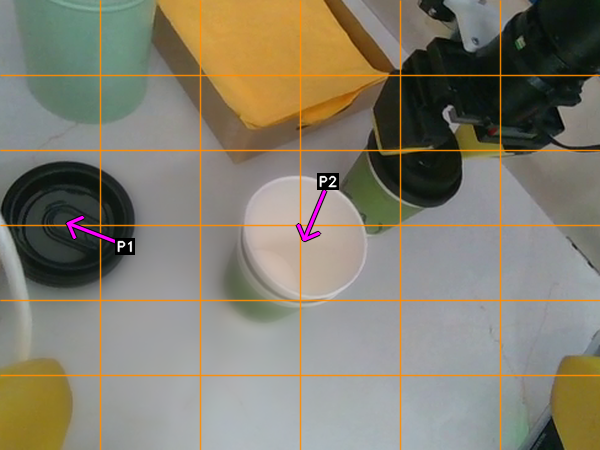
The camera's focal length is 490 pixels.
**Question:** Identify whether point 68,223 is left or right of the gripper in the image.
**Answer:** left

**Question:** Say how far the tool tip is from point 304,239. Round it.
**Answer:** 29 cm

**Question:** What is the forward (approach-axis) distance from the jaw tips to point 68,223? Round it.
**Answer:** 25 cm

